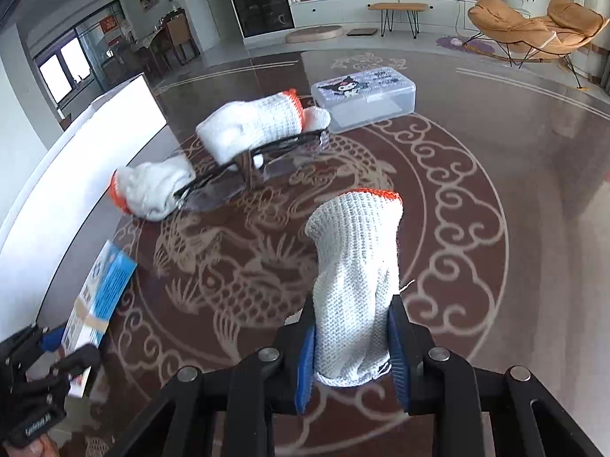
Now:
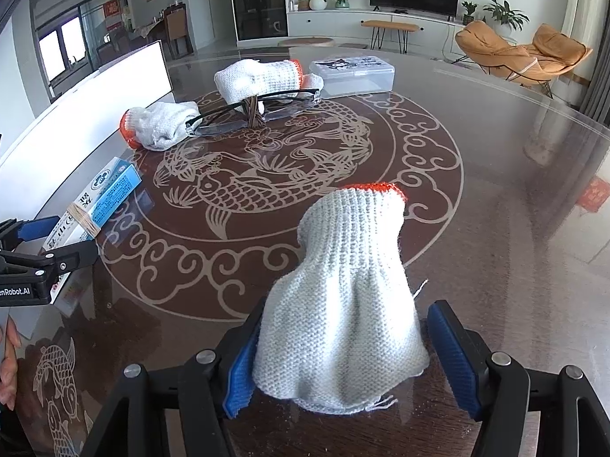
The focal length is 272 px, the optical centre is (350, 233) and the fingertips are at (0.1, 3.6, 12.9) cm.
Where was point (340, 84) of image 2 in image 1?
[351, 113]
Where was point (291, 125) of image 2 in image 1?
[297, 182]
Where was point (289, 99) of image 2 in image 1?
[291, 146]
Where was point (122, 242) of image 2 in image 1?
[136, 346]
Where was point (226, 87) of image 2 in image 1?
[211, 144]
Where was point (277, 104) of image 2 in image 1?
[278, 152]
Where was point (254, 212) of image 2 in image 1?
[264, 326]
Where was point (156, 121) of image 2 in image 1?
[143, 192]
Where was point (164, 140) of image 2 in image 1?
[156, 213]
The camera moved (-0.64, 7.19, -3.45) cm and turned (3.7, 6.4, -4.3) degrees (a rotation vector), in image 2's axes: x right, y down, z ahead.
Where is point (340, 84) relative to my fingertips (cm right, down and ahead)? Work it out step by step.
Match in image 1: (351, 113)
Lens distortion: too large to triangulate
Depth ≈ 26.4 cm
Right of the camera ≈ -1.2 cm
Down from the camera ≈ -16.2 cm
Offset = (right, down, depth) − fingertips = (-1.2, -16.2, 26.4) − (0.1, 3.6, 12.9) = (-1.3, -19.8, 13.5) cm
Between the fingers? no
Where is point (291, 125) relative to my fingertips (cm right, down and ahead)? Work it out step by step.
Match in image 1: (297, 182)
Lens distortion: too large to triangulate
Depth ≈ 23.9 cm
Right of the camera ≈ -5.6 cm
Down from the camera ≈ -10.3 cm
Offset = (right, down, depth) − fingertips = (-5.6, -10.3, 23.9) − (0.1, 3.6, 12.9) = (-5.7, -13.9, 11.0) cm
Between the fingers? no
